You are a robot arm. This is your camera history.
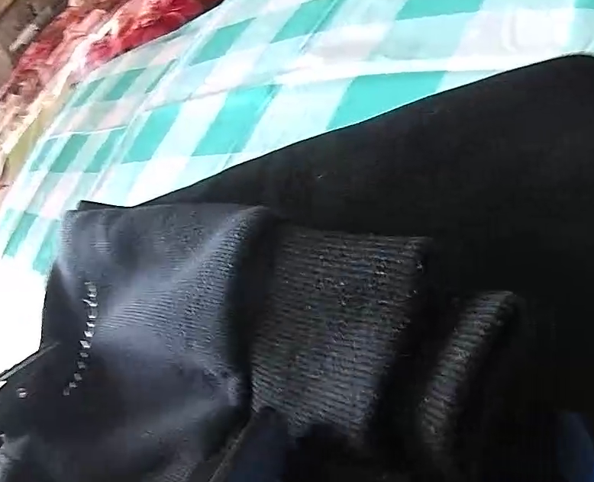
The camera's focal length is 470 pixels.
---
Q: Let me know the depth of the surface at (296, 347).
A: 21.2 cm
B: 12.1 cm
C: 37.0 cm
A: B
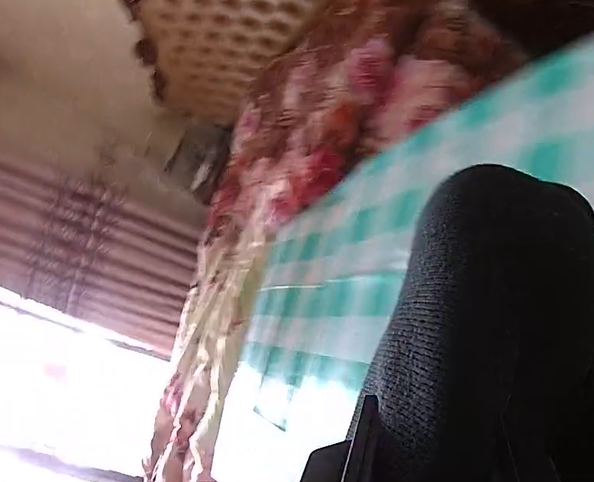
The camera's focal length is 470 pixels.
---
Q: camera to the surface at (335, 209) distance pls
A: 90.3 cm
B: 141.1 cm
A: A
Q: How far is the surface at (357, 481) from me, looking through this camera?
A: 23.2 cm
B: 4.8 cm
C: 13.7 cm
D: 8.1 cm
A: D
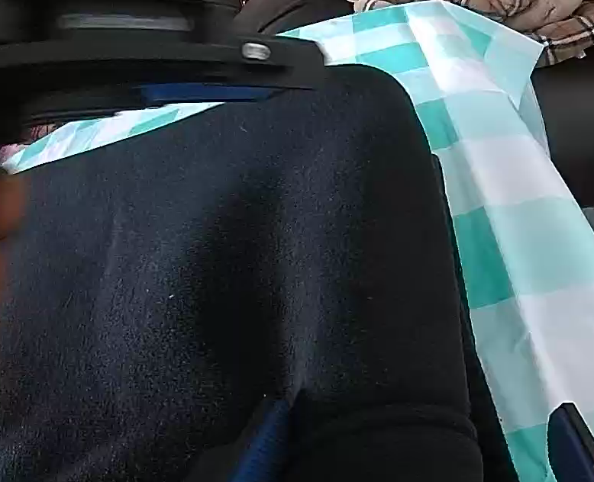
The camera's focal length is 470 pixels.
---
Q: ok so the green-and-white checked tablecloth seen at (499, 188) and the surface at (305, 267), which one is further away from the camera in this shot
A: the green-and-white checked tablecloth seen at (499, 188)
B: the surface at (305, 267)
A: A
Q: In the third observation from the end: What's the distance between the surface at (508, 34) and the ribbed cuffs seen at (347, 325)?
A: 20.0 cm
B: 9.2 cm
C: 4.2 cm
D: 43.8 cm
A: A
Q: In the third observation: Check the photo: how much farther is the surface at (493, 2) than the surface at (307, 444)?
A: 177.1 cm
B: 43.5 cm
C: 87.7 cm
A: B
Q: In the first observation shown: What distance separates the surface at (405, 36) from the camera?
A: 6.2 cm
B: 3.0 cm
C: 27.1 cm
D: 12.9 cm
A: C
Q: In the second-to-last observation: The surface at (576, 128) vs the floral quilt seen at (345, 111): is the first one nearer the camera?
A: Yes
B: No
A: A
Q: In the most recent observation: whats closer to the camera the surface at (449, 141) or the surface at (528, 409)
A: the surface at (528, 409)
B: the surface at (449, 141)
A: A
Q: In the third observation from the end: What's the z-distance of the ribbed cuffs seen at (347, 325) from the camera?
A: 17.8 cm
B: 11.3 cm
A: B
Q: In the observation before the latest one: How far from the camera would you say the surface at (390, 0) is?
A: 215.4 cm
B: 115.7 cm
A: B
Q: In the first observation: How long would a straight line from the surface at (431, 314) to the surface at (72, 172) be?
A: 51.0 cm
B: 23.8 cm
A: A
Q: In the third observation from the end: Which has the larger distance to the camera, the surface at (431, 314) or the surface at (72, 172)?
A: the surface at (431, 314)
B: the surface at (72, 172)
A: B
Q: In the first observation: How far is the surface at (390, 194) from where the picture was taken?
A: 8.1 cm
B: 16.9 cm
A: B
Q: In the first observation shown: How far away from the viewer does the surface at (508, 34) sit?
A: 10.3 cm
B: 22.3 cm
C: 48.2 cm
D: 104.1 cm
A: B
